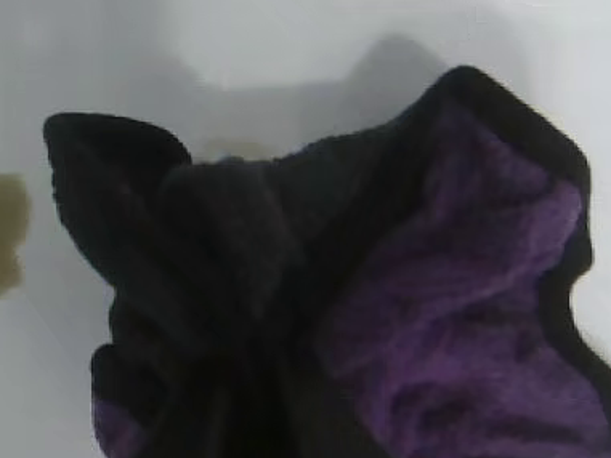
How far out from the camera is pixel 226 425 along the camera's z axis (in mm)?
97

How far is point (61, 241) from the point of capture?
0.21 metres

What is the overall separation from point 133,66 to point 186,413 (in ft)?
0.42

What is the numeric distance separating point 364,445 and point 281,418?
1.0cm

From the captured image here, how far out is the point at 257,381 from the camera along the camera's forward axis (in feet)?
0.35

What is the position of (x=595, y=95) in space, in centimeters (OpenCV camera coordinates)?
(6.4, -3.0, 18.7)

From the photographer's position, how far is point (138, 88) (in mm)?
205

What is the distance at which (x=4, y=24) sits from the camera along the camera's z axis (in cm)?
20.8

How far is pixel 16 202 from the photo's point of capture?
21.6cm

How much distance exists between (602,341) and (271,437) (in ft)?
0.41

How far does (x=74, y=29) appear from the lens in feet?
0.67

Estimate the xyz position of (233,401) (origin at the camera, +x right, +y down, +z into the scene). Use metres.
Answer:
(-0.009, 0.021, 0.102)

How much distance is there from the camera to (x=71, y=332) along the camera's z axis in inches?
8.64

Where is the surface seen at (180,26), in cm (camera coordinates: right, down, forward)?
(-3.1, -5.0, 20.0)

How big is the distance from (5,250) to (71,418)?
50 millimetres

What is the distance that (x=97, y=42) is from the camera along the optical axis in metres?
0.20

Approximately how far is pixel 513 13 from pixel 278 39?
0.05 meters

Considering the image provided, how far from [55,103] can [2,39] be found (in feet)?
0.07
